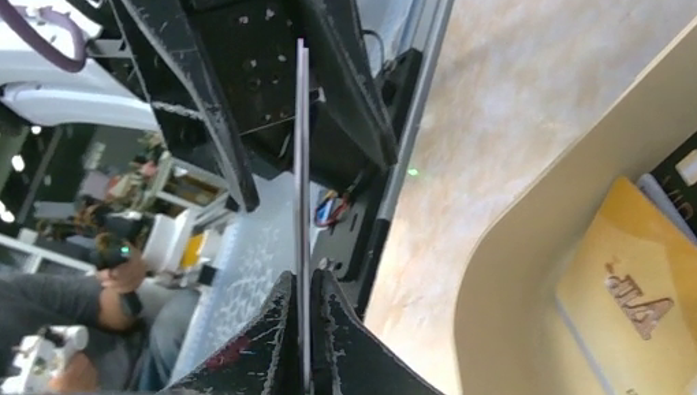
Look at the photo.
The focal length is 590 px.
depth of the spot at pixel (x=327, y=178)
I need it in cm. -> About 47.1 cm.
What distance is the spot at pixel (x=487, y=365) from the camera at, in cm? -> About 22.2 cm from the camera.
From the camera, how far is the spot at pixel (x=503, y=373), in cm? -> Around 22.2 cm.
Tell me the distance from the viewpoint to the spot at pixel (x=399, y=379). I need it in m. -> 0.081 m from the camera.
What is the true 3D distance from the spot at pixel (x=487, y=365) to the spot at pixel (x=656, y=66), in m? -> About 0.118 m.
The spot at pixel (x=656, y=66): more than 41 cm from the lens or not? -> Nope
